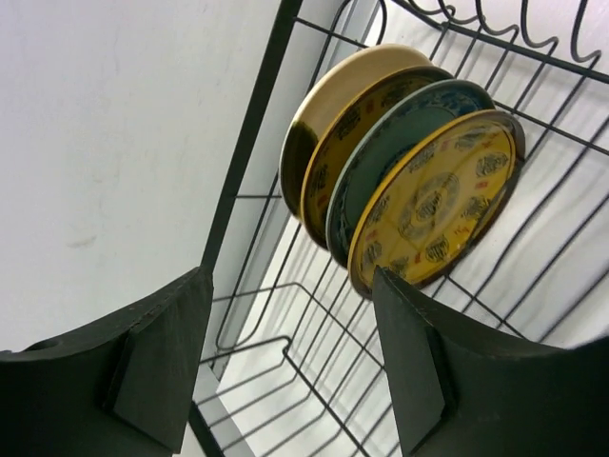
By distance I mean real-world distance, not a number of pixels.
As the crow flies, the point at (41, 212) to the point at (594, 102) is forty-six centimetres.
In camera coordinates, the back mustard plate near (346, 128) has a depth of twenty-two centimetres.
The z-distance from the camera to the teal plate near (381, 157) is twenty-two centimetres.
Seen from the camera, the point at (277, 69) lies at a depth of twenty-four centimetres.
